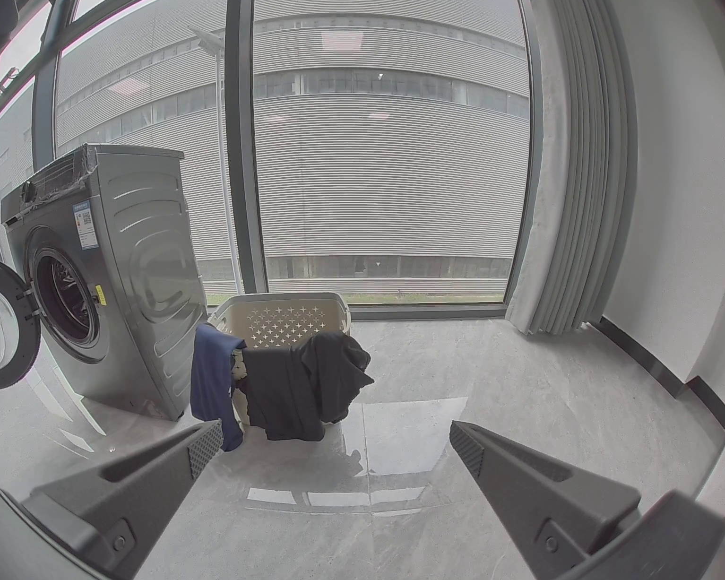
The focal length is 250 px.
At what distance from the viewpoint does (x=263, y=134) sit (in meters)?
0.970

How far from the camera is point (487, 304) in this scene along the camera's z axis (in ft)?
4.719

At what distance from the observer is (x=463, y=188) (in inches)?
46.42

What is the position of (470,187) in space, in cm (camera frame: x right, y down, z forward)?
(56.3, -52.3, 117.9)

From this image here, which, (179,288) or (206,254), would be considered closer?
(179,288)

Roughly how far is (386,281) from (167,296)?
102.8 centimetres

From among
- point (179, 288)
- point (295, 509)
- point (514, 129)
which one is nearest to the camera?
point (295, 509)

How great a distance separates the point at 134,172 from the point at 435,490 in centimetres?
113.4

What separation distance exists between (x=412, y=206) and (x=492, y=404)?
93.5 cm

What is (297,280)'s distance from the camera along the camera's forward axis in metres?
1.277

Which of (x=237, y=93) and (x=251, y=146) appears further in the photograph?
(x=251, y=146)

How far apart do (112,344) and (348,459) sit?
2.410 ft

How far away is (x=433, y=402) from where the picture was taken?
0.798 metres

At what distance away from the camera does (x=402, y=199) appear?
1.171m

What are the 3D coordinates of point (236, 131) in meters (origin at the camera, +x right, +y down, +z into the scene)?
(-0.494, -0.659, 0.819)

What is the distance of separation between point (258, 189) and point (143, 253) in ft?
2.273

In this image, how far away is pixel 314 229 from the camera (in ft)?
3.877

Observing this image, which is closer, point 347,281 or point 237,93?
point 237,93

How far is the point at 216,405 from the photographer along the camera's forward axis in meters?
0.488

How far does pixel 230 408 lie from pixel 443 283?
1.213 m

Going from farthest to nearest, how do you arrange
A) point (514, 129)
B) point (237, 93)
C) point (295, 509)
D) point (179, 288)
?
point (514, 129) > point (237, 93) > point (179, 288) > point (295, 509)

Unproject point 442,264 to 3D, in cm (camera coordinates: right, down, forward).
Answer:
(43.9, -14.0, 133.2)

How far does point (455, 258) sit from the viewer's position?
132.8 centimetres
